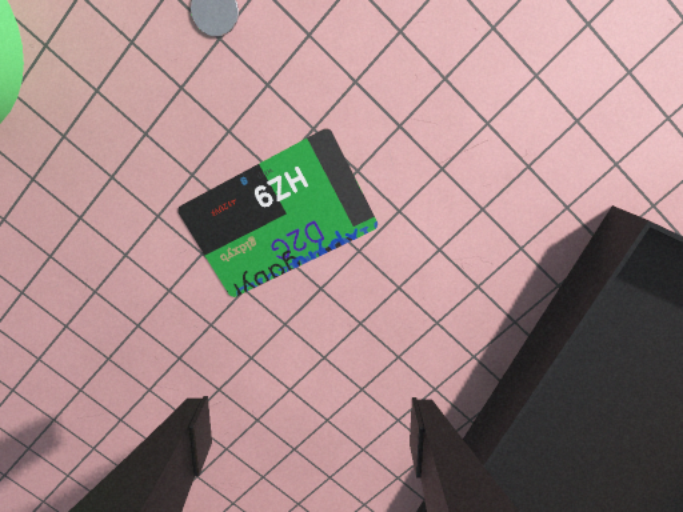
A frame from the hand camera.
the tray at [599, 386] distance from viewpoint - 0.255m
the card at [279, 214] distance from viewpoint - 0.236m
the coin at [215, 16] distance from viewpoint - 0.209m
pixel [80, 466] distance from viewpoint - 0.290m
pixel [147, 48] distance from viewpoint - 0.216m
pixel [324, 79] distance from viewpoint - 0.217m
